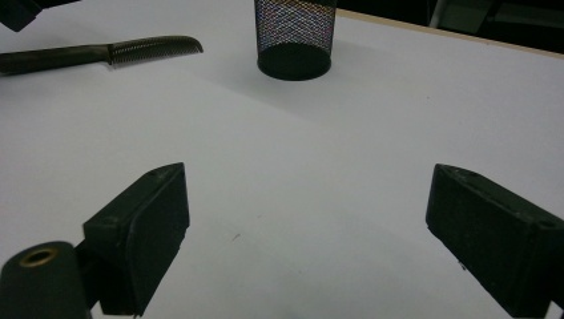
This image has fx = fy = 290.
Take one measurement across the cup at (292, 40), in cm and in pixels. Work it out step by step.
Actual span ~ 7.5 cm
Opposite edges: (257, 40), (331, 40)
Span in pixels = 331 - 257 = 74 px
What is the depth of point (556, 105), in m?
0.27
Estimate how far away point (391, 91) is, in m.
0.28
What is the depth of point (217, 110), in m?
0.26
